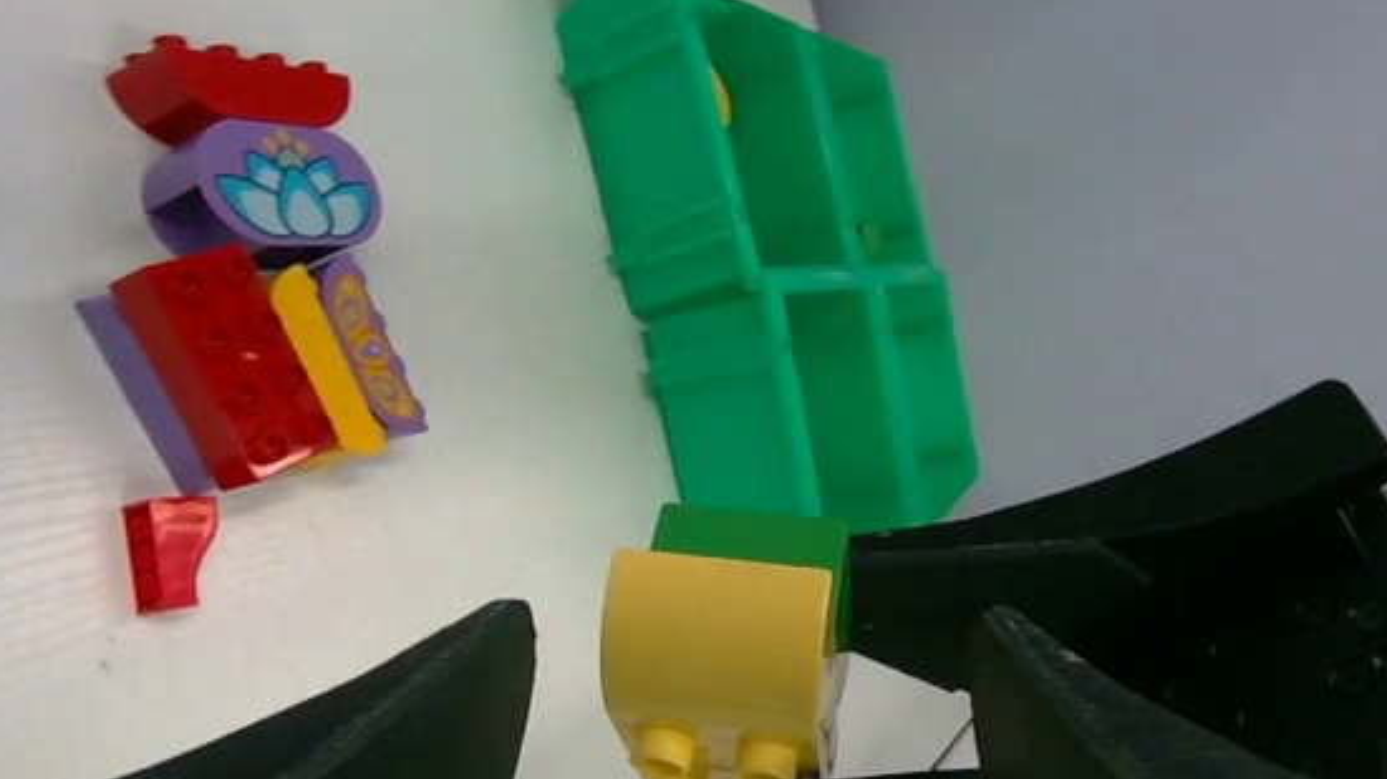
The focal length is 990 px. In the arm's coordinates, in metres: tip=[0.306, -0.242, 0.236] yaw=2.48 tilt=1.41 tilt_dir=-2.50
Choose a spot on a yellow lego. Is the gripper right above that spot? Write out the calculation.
Yellow lego: at (717, 646)
Spot straight below the gripper: (52, 730)
Error right in the image ≈ -0.013 m (as if seen from straight overhead; perspective puts the point's pixel right of the landing spot)
Error up in the image ≈ -0.008 m (as if seen from straight overhead; perspective puts the point's pixel above the landing spot)
Image right, in the arm's axes = (cos(yaw), sin(yaw)) = (cos(2.48), sin(2.48)) = (-0.789, 0.614)
Image up, in the arm's axes = (-sin(yaw), cos(yaw)) = (-0.614, -0.789)
Move = error right × image right + error up × image up = -0.013 × (-0.789, 0.614) + (-0.008) × (-0.614, -0.789) = (0.015, -0.002) m
Goal = tip + move = (0.306, -0.242) + (0.015, -0.002) = (0.321, -0.244) m
Length of the move = √(0.015² + (-0.002)²) = 0.015 m
Lined up (within 0.02 m)? 0.015 < 0.02, so yes
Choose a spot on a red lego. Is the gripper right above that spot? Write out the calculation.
Red lego: at (205, 326)
Spot straight below the gripper: (52, 730)
Error right in the image ≈ -0.009 m (as if seen from straight overhead; perspective puts the point's pixel right of the landing spot)
Error up in the image ≈ 0.102 m
Image right, in the arm's axes = (cos(yaw), sin(yaw)) = (cos(2.48), sin(2.48)) = (-0.789, 0.614)
Image up, in the arm's axes = (-sin(yaw), cos(yaw)) = (-0.614, -0.789)
Move = error right × image right + error up × image up = -0.009 × (-0.789, 0.614) + 0.102 × (-0.614, -0.789) = (-0.056, -0.086) m
Goal = tip + move = (0.306, -0.242) + (-0.056, -0.086) = (0.250, -0.328) m
Length of the move = √((-0.056)² + (-0.086)²) = 0.103 m
Lined up (within 0.02 m)? 0.103 ≥ 0.02, so no
